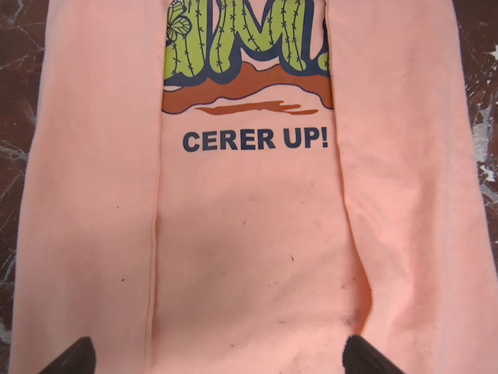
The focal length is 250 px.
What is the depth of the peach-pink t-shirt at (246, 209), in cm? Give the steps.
Physical size ≈ 32.3 cm
Edge pixels: (21, 209), (483, 209)
Size in the image = 483 - 21 = 462 px
Distance from the camera = focal length × physical size / size in the image = 250 × 32.3 / 462 = 17.5 cm
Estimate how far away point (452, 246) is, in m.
0.172
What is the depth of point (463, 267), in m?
0.170
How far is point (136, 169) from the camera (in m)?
0.181
